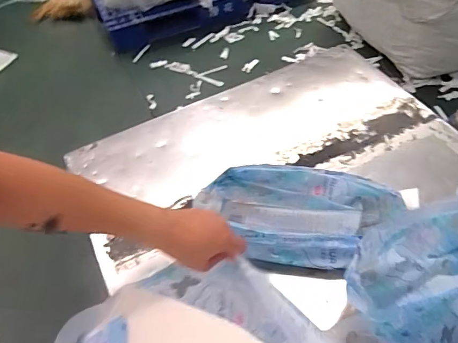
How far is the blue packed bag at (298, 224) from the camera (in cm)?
68.1
